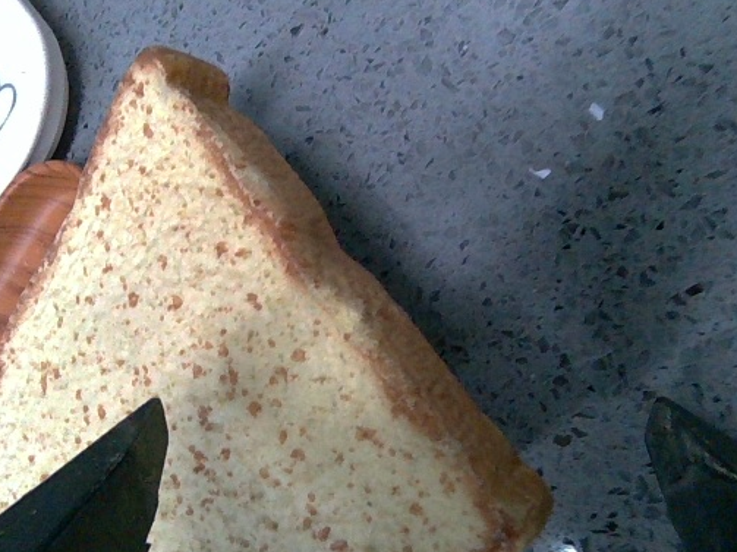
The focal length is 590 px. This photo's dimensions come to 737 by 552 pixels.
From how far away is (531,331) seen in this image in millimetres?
120

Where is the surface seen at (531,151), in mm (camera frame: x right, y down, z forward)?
(34, -26, 123)

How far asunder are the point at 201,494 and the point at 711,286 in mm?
103

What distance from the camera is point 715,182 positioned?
108mm

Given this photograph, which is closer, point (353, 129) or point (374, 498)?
point (374, 498)

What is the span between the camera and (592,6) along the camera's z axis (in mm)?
119

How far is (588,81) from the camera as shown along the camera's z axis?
119mm

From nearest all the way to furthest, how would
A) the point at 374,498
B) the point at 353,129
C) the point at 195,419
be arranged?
the point at 374,498 → the point at 195,419 → the point at 353,129

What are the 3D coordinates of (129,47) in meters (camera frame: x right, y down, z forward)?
(-0.074, -0.071, 0.177)

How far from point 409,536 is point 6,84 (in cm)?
20.4

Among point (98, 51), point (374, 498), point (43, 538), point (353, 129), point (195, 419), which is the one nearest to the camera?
point (43, 538)

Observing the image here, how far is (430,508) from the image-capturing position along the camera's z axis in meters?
0.09

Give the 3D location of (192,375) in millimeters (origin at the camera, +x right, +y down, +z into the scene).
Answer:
(-34, 19, 112)

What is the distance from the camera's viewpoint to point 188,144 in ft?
0.36

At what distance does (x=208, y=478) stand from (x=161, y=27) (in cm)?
13.2

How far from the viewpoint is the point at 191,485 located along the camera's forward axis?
11.3cm

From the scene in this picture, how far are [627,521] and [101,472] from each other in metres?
0.09

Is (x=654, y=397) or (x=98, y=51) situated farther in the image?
(x=98, y=51)

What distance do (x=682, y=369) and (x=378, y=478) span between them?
0.06 metres

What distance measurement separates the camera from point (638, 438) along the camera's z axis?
0.359 ft

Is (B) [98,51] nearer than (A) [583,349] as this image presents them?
No

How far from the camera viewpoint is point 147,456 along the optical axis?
9.0 centimetres

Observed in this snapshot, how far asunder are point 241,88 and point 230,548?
113 mm
